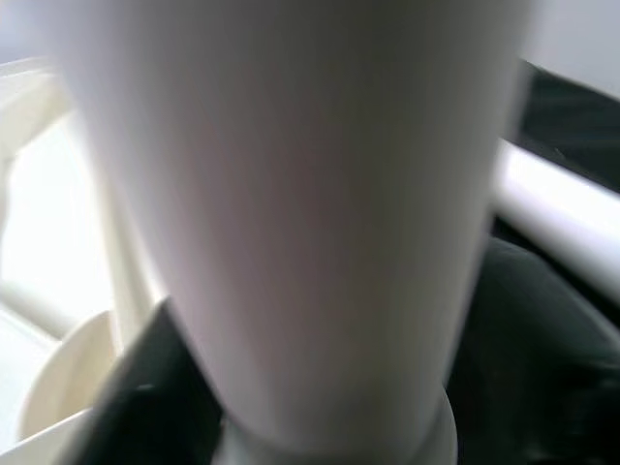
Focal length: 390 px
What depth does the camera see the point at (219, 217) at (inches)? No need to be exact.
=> Roughly 2 inches.
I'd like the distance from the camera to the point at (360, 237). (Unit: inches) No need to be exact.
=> Roughly 2 inches.
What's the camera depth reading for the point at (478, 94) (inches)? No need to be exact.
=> Roughly 2 inches.
